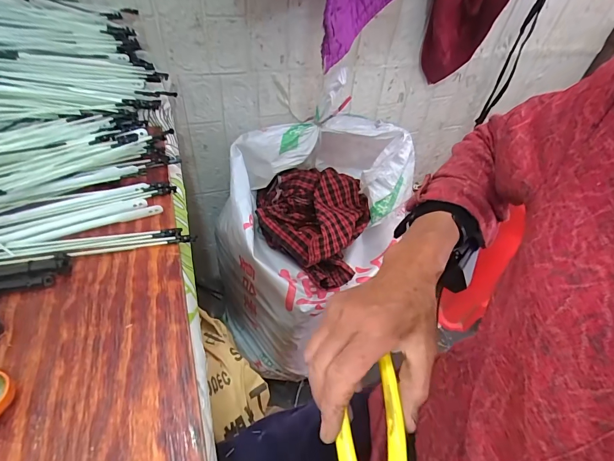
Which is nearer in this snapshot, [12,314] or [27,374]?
[27,374]

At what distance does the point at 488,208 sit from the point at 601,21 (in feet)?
3.130

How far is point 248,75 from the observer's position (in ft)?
2.350

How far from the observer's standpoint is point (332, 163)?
0.919 metres

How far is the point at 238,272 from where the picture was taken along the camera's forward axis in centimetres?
79.3

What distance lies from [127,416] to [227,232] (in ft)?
1.583

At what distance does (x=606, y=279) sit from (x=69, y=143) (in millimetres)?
488

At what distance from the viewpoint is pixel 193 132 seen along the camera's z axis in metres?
0.765

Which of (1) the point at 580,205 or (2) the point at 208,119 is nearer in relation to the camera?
(1) the point at 580,205

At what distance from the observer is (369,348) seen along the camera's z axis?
26.2 cm

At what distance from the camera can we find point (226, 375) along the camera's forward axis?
1.988 ft

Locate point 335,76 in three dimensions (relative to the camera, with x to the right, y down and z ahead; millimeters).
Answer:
(51, -271, 633)

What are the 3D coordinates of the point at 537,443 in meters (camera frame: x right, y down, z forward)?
(0.125, 0.116, 0.195)

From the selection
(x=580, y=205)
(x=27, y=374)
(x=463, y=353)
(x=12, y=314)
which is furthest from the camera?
(x=463, y=353)

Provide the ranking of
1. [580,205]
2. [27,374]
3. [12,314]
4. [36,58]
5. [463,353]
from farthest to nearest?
1. [36,58]
2. [463,353]
3. [12,314]
4. [27,374]
5. [580,205]

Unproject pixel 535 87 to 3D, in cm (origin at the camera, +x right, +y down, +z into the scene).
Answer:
(65.2, -40.7, 102.4)

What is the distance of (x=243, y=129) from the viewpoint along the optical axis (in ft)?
2.646

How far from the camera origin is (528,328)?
8.13 inches

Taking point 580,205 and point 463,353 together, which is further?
point 463,353

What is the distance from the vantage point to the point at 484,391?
0.248 metres

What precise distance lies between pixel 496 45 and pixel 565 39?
22.0cm

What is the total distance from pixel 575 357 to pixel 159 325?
0.975ft

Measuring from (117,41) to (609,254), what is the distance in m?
0.580
